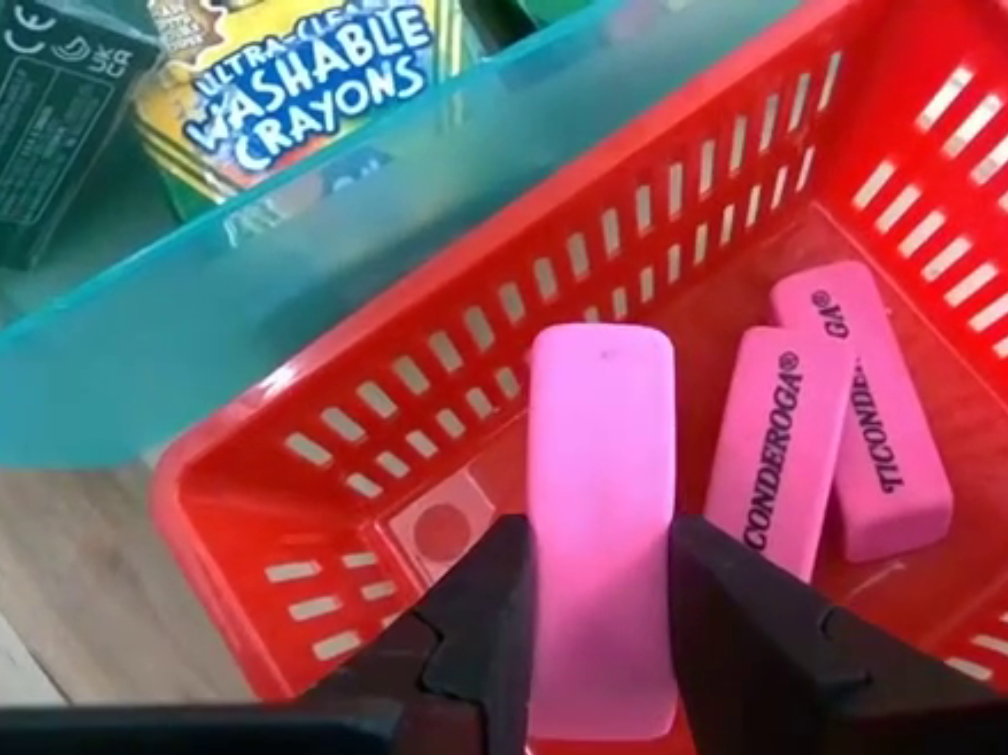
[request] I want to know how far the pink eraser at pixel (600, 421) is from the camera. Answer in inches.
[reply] 4.2 inches
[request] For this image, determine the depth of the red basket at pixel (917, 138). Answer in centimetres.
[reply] 13.7 centimetres
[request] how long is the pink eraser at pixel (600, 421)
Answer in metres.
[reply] 0.057 metres
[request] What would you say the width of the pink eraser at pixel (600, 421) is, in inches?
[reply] 0.7 inches
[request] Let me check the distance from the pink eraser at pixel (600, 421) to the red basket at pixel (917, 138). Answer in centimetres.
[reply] 8.7 centimetres
